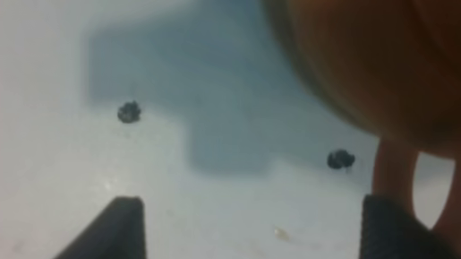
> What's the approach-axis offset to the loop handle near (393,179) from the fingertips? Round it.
3 cm.
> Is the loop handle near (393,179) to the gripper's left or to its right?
Right.
